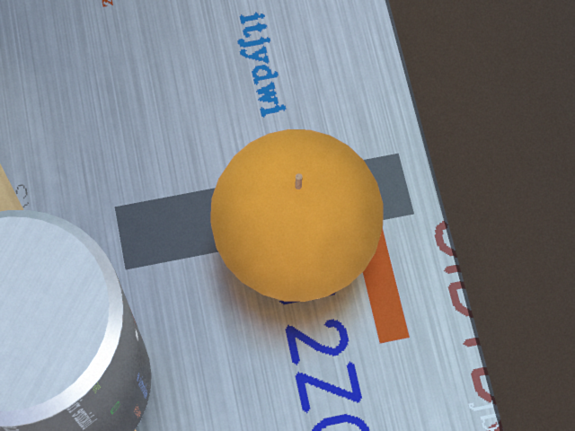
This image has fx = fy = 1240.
If I'm looking through this camera, how far away is pixel x=556, y=73? 31.6 inches
Pixel x=38, y=311 is how far from the camera? 16.0 inches
I want to know how far pixel x=1, y=273 is from the camera. 16.1 inches
What distance is pixel x=334, y=74 from the camera at? 22.0 inches
From the camera, how far is pixel x=280, y=254? 18.6 inches
Determine whether pixel x=269, y=145 is located at a distance greater than 40 inches from the camera. Reply YES or NO. NO
